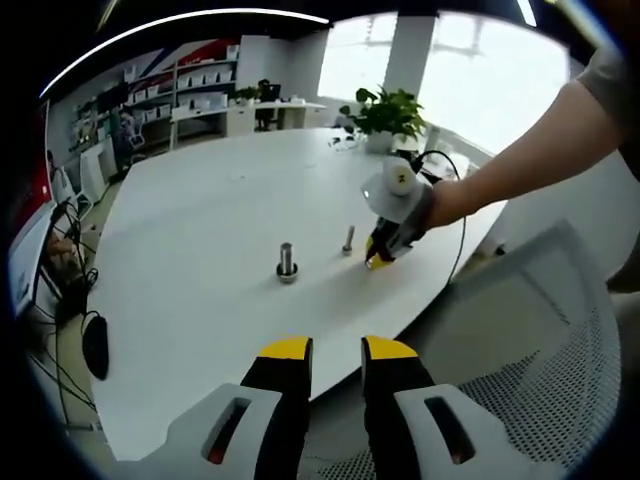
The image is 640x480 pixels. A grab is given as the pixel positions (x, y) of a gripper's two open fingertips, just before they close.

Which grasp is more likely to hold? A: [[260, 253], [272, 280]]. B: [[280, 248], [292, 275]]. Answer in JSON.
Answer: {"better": "B", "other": "misses"}

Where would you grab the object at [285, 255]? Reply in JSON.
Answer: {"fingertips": [[275, 262], [297, 261]]}

